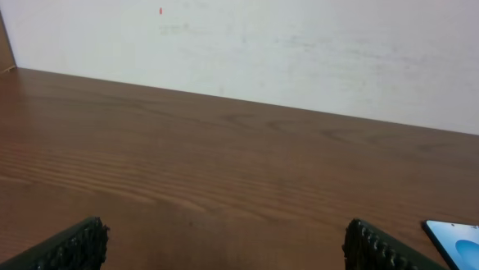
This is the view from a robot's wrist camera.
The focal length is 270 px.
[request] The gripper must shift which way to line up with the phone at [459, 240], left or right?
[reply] For the phone at [459, 240], it's right.
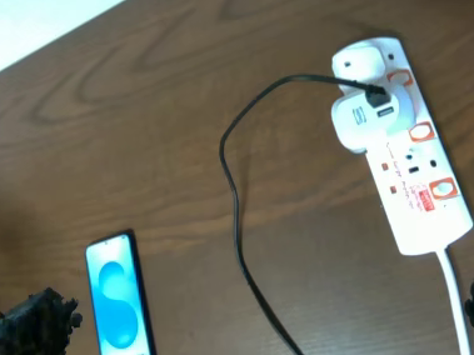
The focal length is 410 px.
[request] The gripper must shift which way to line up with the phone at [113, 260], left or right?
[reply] For the phone at [113, 260], it's left.
